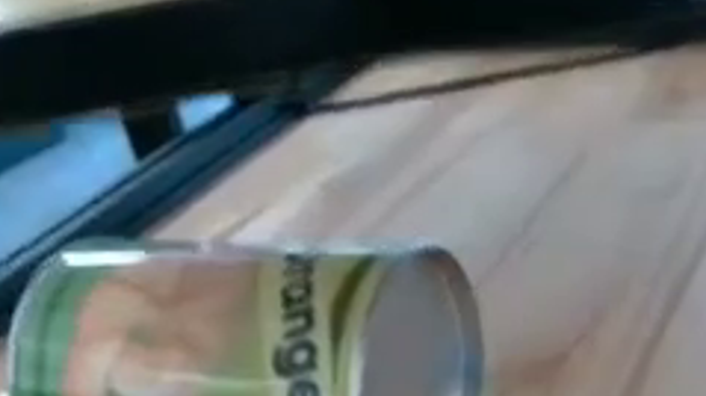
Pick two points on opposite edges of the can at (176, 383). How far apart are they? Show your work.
Actual size ≈ 11.6 cm
Opposite edges: (9, 382), (479, 387)
Size in the image = √((479 - 9)² + (387 - 382)²) = 470 px
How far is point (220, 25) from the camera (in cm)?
10.2
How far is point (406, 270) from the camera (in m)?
0.215
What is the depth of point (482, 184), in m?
0.403
